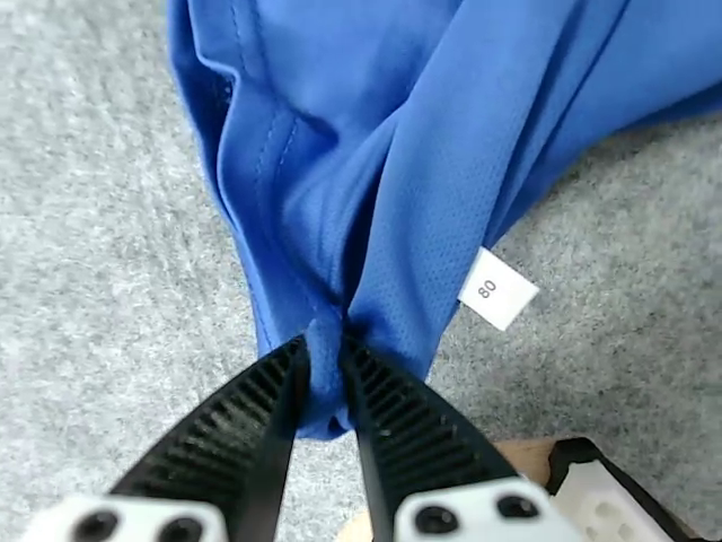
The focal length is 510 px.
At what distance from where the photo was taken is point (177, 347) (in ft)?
0.582

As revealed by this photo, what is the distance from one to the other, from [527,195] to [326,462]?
0.375 ft

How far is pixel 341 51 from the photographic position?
5.40 inches

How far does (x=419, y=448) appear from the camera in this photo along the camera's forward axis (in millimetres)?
90

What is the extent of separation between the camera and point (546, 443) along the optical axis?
174 mm

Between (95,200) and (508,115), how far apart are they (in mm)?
126

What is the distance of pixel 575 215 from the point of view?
0.497ft

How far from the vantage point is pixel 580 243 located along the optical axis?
154mm

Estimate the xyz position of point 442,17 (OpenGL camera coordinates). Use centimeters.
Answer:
(2.4, 6.3, -13.1)

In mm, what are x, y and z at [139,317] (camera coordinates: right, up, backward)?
(-71, -18, -175)

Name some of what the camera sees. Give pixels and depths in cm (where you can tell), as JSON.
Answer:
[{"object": "white tag", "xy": [499, 289]}, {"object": "blue shirt", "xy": [395, 169], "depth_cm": 12.8}]

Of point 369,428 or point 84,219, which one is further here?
point 84,219

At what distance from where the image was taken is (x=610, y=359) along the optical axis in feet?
0.536

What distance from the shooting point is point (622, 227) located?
151mm

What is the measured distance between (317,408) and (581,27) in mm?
109

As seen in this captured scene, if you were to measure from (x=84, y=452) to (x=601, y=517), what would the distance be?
0.183 metres

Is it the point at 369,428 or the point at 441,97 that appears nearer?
the point at 369,428

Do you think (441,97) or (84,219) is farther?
(84,219)
